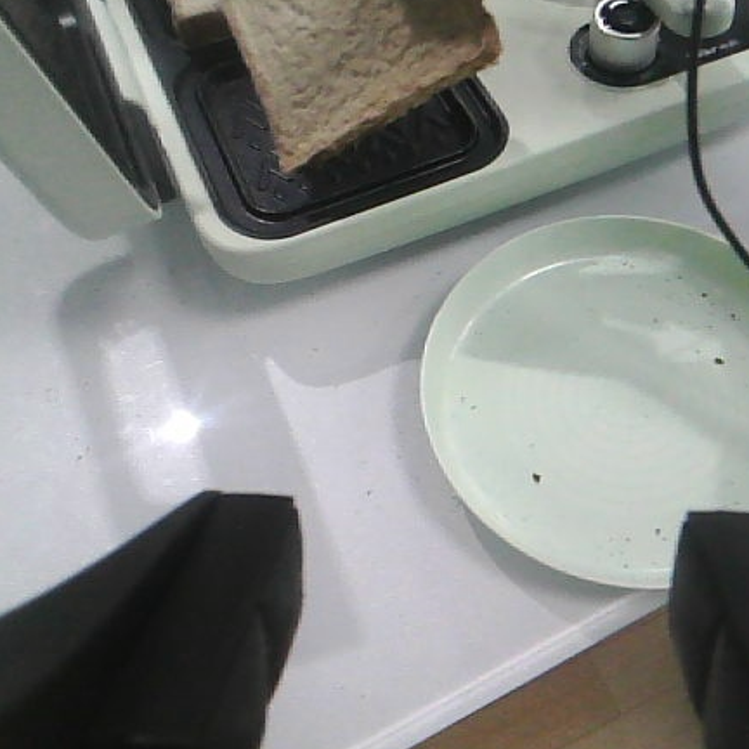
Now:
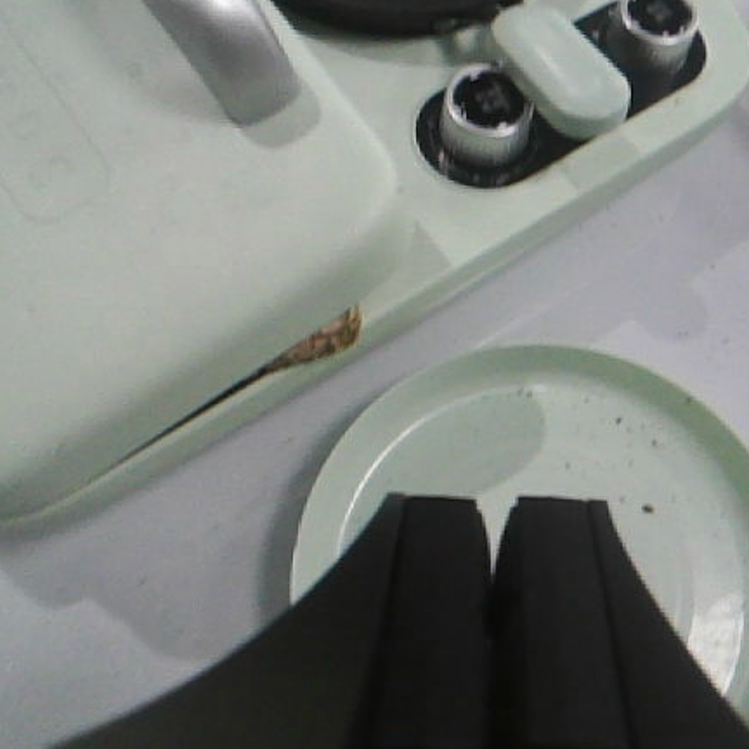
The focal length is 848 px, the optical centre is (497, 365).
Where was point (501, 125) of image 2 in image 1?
[633, 33]
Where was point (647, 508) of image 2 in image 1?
[719, 361]
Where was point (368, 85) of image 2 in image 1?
[536, 14]
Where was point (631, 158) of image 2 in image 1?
[738, 79]
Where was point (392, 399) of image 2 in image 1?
[519, 244]
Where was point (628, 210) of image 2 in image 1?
[738, 150]
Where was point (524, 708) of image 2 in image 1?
on the gripper
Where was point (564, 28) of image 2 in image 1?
out of view
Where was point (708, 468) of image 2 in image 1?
out of view
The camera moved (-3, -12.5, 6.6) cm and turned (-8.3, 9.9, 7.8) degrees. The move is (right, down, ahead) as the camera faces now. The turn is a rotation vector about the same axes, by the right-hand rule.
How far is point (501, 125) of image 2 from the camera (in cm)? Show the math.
Same point in image 1: (633, 33)
Lens distortion: small
Without the rotation = (633, 33) rotated by (8.3, -9.9, -7.8) degrees = (432, -121)
Shift in y = -121 − 125 = -246 px
Pixels from centre = -121 − 365 = -486 px
Depth = (focal length × move down − pixels from centre × move ahead) / shift = (848 × (-12.5) − (-486) × 6.6) / (-246) = (-10600 − (-3207.6)) / (-246) = -7392.4 / (-246) = 30.1 cm
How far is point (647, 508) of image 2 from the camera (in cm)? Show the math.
Same point in image 1: (719, 361)
Lens distortion: small
Without the rotation = (719, 361) rotated by (8.3, -9.9, -7.8) degrees = (559, 219)
Shift in y = 219 − 508 = -289 px
Pixels from centre = 219 − 365 = -146 px
Depth = (focal length × move down − pixels from centre × move ahead) / shift = (848 × (-12.5) − (-146) × 6.6) / (-289) = (-10600 − (-963.6)) / (-289) = -9636.4 / (-289) = 33.3 cm
